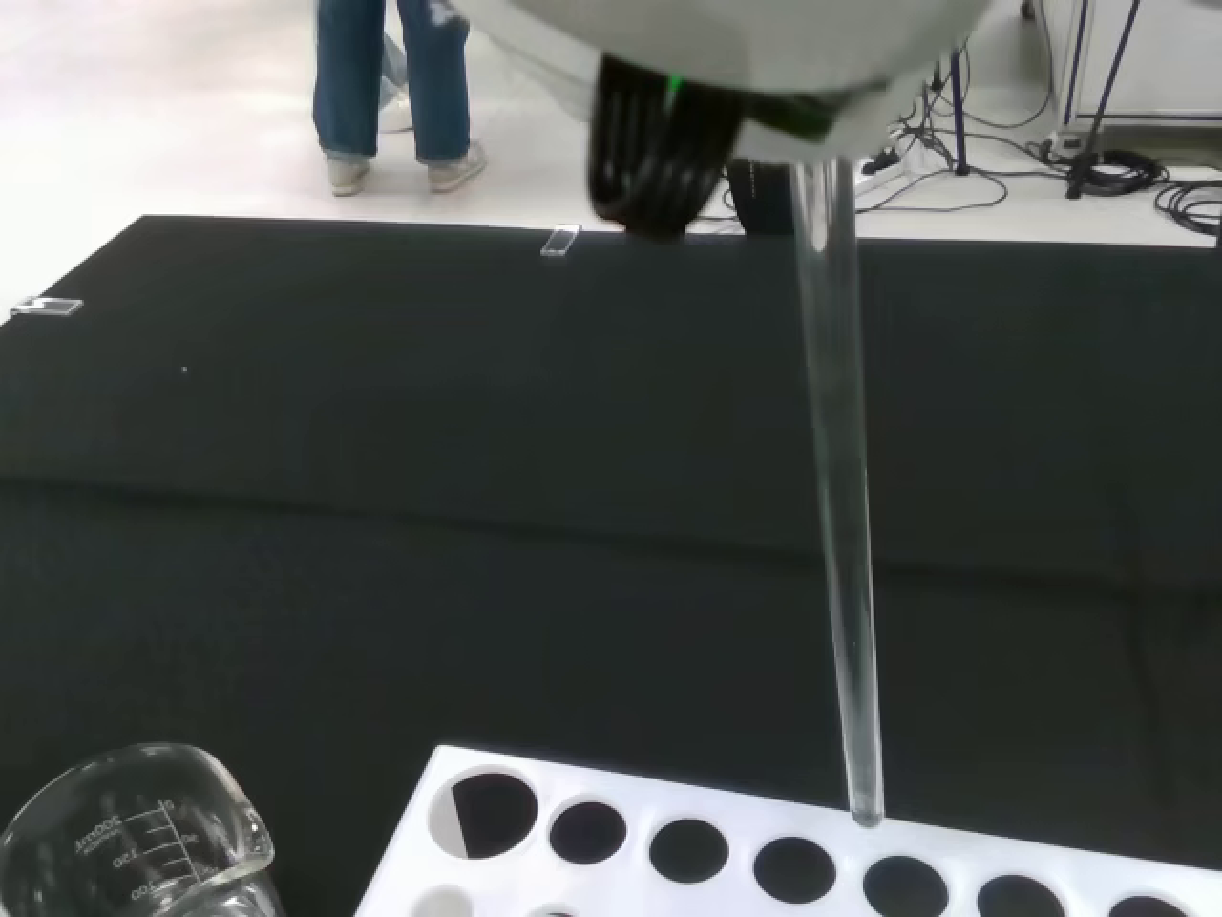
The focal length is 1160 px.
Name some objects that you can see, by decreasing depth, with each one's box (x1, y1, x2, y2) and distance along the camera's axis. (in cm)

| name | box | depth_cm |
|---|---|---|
| glass beaker | [0, 743, 281, 917] | 36.8 |
| white test tube rack | [357, 747, 1222, 917] | 32.2 |

